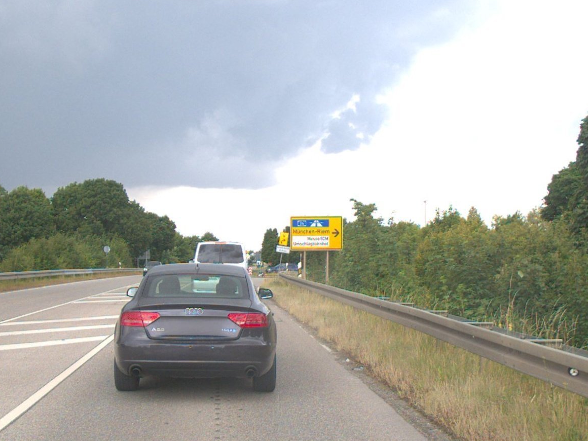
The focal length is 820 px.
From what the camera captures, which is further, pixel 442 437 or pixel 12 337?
pixel 12 337

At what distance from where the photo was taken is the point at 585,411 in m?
6.82

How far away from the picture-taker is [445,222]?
56266mm

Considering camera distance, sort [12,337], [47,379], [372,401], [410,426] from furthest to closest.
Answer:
[12,337] → [47,379] → [372,401] → [410,426]

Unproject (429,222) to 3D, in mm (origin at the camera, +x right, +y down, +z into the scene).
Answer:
(9265, 126, 57123)

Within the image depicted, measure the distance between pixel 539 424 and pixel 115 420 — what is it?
3742 mm

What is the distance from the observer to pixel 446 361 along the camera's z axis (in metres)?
9.78

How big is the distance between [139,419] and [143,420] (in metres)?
0.19

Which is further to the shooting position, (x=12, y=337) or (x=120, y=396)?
(x=12, y=337)

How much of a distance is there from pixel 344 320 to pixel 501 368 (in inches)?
308

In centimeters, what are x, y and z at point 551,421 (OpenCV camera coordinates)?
(201, 151, 656)

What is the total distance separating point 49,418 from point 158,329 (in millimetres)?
1412

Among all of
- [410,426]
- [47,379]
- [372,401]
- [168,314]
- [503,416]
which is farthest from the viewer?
[47,379]

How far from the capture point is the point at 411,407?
27.4 ft

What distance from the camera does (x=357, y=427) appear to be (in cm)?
741

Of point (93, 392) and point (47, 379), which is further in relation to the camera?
point (47, 379)

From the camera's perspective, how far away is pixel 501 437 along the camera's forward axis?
6.39 metres

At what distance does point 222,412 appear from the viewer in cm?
794

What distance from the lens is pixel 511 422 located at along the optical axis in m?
6.70

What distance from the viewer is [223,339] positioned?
27.4ft

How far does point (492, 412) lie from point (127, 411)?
3.43 meters

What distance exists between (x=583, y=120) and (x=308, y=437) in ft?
42.4

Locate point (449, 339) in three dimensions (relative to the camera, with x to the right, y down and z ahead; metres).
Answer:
(1.89, 1.40, 10.14)
